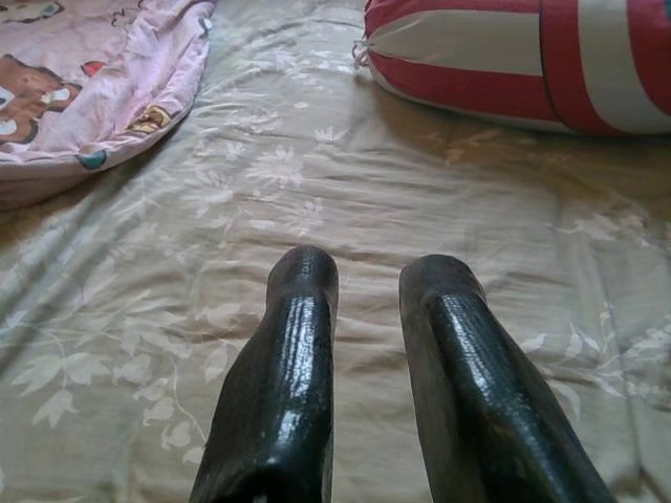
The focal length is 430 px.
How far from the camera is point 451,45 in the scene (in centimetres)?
58.3

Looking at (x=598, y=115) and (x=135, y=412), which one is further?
(x=598, y=115)

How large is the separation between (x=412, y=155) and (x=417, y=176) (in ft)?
0.158

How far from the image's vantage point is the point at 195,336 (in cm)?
39.8

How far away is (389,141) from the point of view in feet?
2.071

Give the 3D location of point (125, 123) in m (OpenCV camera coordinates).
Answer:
(-0.289, -0.177, 0.576)

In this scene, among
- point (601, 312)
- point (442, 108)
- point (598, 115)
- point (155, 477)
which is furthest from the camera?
point (442, 108)

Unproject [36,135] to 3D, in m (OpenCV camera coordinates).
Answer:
(-0.397, -0.154, 0.557)

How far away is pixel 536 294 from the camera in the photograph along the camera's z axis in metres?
0.456

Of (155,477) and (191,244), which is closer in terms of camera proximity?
(155,477)

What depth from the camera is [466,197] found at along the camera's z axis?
56.0 centimetres

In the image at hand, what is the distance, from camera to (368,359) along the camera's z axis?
1.286ft

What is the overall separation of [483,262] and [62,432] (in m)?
0.434

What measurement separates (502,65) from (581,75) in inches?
3.99

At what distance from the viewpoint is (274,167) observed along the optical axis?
22.63 inches

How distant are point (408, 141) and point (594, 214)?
272mm

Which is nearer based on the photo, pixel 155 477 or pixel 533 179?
pixel 155 477

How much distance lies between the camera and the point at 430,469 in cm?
7.8

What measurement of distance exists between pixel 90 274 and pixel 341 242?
0.874 feet

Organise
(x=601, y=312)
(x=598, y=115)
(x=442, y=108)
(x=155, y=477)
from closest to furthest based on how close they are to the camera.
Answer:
(x=155, y=477), (x=601, y=312), (x=598, y=115), (x=442, y=108)

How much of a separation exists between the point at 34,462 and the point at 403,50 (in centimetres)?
63.1

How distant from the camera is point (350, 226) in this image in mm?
509

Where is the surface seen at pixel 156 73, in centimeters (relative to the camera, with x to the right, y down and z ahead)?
(-28.1, -27.9, 65.7)
